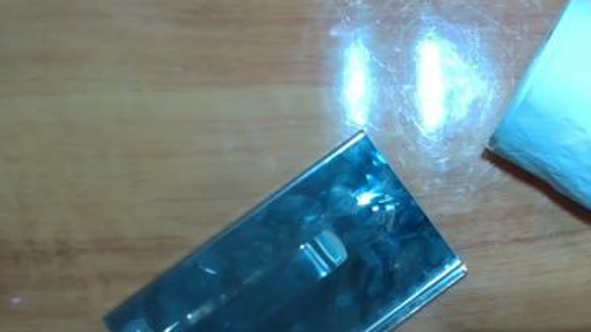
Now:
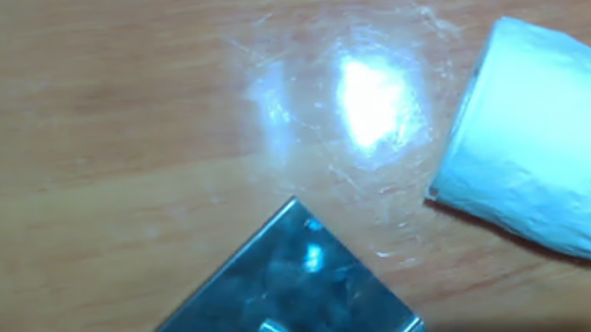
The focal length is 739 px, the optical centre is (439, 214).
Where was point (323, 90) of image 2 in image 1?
[404, 36]
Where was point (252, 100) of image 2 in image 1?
[338, 36]
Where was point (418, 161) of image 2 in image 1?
[482, 116]
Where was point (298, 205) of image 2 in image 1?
[366, 139]
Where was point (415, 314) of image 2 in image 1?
[457, 258]
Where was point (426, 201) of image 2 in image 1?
[484, 153]
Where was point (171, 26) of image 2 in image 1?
out of view
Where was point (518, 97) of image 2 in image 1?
[586, 58]
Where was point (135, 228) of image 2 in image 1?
[215, 137]
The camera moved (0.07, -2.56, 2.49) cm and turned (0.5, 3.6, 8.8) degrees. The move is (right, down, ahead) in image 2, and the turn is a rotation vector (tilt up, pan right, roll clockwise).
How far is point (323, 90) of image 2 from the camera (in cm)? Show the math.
In image 1: (404, 36)
Lens distortion: small
Corrected for the turn = (404, 36) rotated by (-0.5, -3.6, -8.8) degrees = (331, 53)
Shift in y = 53 - 90 = -37 px
Pixels from centre = 53 - 214 = -161 px
Depth = (focal length × move down - pixels from centre × move ahead) / shift = (739 × (-2.56) - (-161) × 2.49) / (-37) = (-1891.84 - (-400.89)) / (-37) = -1490.95 / (-37) = 40.3 cm
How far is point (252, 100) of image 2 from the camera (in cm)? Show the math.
In image 1: (338, 36)
Lens distortion: small
Corrected for the turn = (338, 36) rotated by (-0.5, -3.6, -8.8) degrees = (265, 62)
Shift in y = 62 - 100 = -38 px
Pixels from centre = 62 - 214 = -152 px
Depth = (focal length × move down - pixels from centre × move ahead) / shift = (739 × (-2.56) - (-152) × 2.49) / (-38) = (-1891.84 - (-378.48)) / (-38) = -1513.36 / (-38) = 39.8 cm
